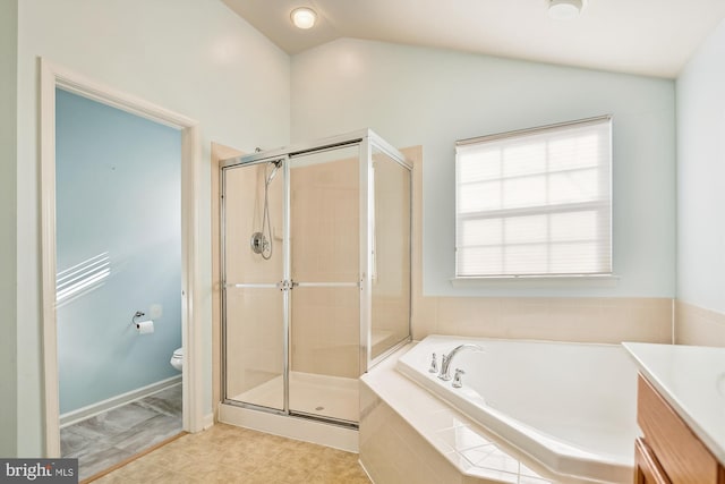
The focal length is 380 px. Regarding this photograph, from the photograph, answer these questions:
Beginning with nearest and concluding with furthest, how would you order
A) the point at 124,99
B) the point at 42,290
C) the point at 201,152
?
the point at 42,290 → the point at 124,99 → the point at 201,152

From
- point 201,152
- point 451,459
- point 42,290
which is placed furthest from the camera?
point 201,152

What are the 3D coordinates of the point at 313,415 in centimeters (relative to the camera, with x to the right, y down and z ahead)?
(-31, 107, 234)

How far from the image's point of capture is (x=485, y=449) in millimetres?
1255

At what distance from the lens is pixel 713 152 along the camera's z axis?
68.2 inches

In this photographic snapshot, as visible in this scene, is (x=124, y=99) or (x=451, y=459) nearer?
(x=451, y=459)

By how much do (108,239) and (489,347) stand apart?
115 inches

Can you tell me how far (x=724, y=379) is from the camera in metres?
0.85

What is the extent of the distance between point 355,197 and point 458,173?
31.7 inches

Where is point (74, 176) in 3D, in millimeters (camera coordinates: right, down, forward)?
(-2100, -478, 2754)

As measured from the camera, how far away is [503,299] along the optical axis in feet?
8.33

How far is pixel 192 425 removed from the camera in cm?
242

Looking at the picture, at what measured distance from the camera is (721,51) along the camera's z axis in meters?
1.63

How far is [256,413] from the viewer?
246 cm

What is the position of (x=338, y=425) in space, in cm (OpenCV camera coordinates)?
(-14, 108, 222)

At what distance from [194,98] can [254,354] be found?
5.80 ft

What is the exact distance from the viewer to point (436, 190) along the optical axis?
9.09 ft

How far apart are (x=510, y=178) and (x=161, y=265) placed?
296cm

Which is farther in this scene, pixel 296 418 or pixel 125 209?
pixel 125 209

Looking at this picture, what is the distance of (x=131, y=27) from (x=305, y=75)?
1506 millimetres

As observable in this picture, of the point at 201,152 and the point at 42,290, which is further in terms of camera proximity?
the point at 201,152

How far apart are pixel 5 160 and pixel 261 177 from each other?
130 cm

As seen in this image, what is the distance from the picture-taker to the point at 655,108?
2211mm
